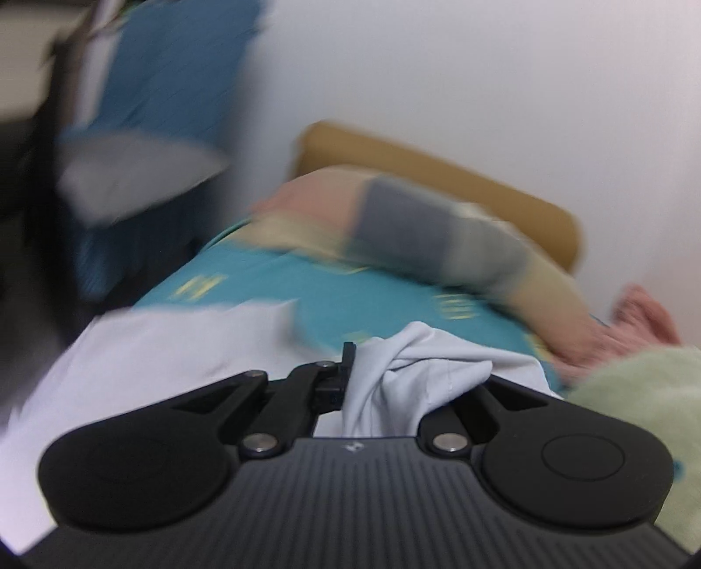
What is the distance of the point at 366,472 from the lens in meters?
0.048

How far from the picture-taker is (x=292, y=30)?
775mm

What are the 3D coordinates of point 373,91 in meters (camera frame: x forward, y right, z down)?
(0.814, 0.049, -0.508)

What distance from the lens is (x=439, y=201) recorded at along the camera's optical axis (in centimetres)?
53.8

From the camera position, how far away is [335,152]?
29.18 inches

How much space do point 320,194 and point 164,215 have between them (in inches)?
17.31

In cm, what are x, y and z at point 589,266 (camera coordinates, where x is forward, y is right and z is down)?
(87.5, 77.2, -1.8)

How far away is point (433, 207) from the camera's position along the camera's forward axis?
52.2 centimetres

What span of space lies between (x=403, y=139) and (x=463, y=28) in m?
0.398

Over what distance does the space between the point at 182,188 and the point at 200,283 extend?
0.397 m

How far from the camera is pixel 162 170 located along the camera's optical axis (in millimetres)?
577

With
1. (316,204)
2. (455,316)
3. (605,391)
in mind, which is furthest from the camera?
(316,204)

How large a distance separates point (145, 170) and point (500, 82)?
3.010 ft

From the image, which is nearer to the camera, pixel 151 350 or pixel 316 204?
pixel 151 350

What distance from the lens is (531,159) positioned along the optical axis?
802 millimetres

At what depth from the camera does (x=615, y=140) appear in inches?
27.90

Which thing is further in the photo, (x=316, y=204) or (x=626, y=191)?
(x=626, y=191)
